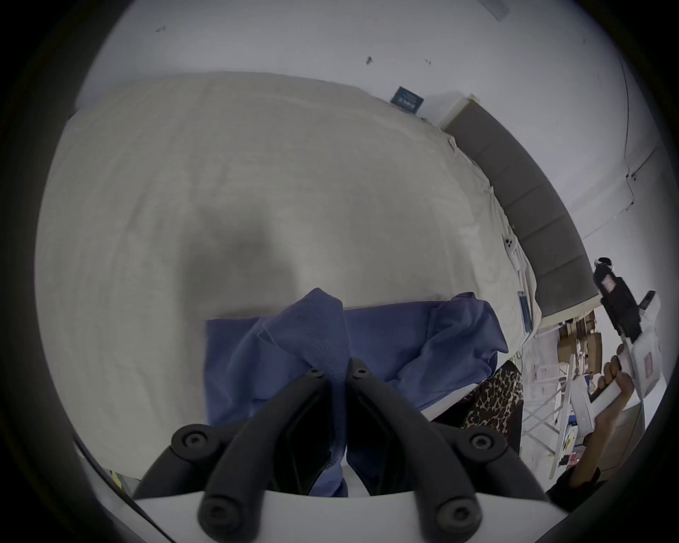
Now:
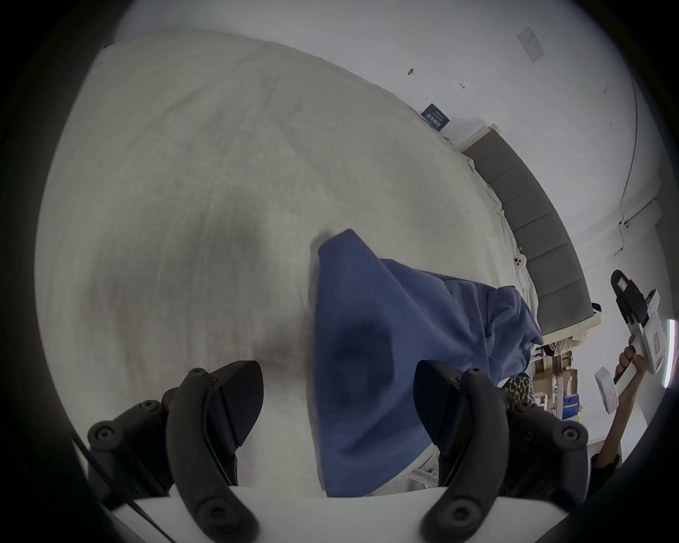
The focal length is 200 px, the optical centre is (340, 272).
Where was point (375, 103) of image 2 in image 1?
[320, 117]
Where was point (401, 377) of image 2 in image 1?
hidden
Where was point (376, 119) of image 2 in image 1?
[313, 143]
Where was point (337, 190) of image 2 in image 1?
[250, 263]
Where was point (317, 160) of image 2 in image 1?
[234, 240]
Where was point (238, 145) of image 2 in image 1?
[176, 252]
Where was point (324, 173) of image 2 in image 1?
[240, 251]
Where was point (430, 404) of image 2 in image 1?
on the gripper
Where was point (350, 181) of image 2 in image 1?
[264, 249]
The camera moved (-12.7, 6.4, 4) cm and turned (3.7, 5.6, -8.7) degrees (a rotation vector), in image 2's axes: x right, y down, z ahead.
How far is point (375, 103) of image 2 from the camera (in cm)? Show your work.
Same point in image 1: (320, 117)
Lens distortion: too large to triangulate
Estimated depth: about 39.7 cm
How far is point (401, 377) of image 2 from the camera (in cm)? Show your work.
Same point in image 1: hidden, so can't triangulate
Estimated depth: about 12.9 cm
